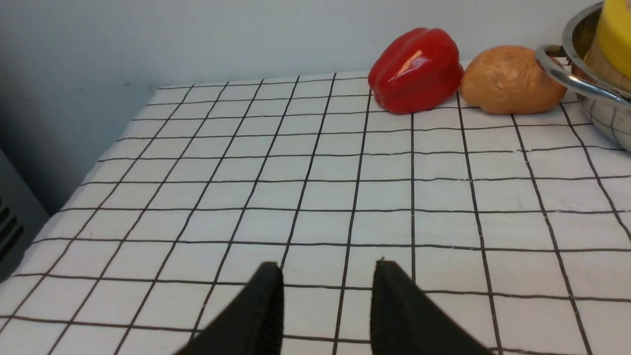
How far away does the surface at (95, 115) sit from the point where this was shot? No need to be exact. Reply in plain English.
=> Looks like 0.70m.
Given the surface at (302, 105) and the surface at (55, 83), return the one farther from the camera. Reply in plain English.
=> Looks like the surface at (55, 83).
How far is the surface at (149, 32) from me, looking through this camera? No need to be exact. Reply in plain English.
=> It's about 0.60m away.
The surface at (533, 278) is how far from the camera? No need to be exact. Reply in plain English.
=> It's about 0.28m away.
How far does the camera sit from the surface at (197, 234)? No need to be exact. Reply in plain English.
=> Approximately 0.36m.
